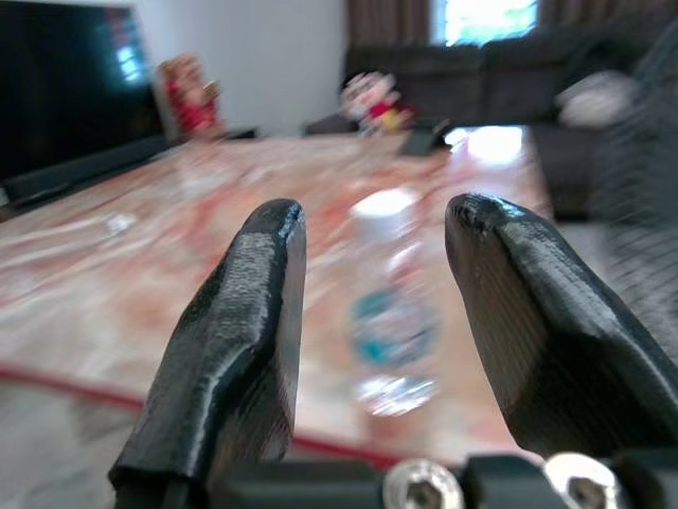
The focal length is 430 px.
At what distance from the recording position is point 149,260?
486 millimetres

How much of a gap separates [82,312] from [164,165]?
62.3 cm

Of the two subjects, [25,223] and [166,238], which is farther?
[25,223]

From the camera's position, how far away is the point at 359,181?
0.65 meters

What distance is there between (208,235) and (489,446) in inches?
15.89

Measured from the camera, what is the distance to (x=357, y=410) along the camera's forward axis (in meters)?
0.26

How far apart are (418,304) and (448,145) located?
0.61 metres

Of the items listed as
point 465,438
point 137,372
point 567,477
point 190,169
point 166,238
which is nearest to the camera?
point 567,477

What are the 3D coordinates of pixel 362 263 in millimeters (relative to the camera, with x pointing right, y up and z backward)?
(14, -7, -216)

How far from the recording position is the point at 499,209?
0.251ft

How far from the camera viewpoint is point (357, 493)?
0.172 ft

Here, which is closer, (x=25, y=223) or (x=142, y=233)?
(x=142, y=233)

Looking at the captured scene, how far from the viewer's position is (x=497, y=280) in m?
0.07

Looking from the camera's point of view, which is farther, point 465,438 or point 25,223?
point 25,223

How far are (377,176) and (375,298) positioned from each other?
1.545 ft

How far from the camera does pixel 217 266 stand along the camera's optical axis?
66mm

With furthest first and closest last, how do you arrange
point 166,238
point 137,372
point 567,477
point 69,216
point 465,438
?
point 69,216 > point 166,238 > point 137,372 > point 465,438 > point 567,477

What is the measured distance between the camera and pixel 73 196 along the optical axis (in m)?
0.86

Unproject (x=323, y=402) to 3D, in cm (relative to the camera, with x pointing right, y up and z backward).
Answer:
(-0.7, -9.5, -26.4)

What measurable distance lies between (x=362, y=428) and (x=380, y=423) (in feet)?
0.04

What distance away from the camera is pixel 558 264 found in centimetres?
6.1

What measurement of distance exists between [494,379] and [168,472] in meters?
0.06

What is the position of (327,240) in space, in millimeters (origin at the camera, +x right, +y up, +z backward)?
(-9, 10, -463)
